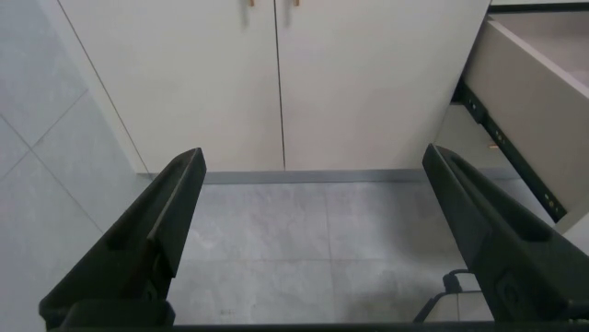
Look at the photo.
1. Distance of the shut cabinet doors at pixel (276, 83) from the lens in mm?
672 mm
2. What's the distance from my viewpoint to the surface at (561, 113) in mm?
438 mm
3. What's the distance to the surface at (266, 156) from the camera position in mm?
836 mm
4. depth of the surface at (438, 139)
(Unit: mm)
797 mm
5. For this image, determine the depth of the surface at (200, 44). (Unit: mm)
604 mm
